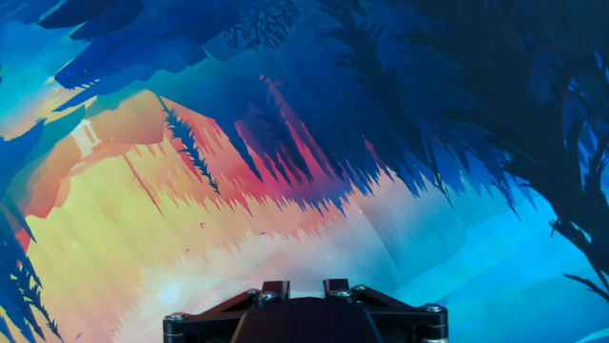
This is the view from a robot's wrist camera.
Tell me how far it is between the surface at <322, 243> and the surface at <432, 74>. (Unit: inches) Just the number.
7.7
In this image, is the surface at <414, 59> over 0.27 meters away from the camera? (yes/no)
Yes
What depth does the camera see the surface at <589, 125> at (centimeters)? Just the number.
41.7
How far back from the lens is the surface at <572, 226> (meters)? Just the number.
0.418
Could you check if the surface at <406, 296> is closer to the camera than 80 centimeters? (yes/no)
Yes
